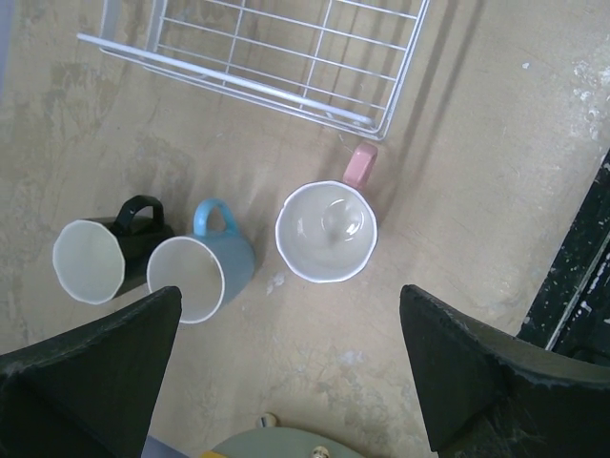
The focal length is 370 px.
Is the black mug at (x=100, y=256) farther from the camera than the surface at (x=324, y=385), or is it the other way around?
the surface at (x=324, y=385)
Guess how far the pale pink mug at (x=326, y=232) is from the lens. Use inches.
16.1 in
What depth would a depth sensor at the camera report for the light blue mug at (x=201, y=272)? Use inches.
16.6 in
